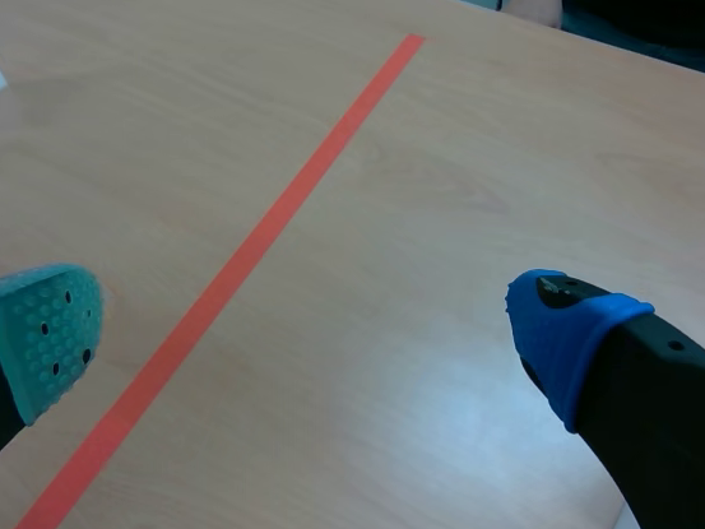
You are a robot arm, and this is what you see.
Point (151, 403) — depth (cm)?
Approximately 31.6 cm.
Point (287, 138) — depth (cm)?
Approximately 45.6 cm.
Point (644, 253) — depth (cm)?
Approximately 40.0 cm.
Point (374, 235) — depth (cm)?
Approximately 39.9 cm.
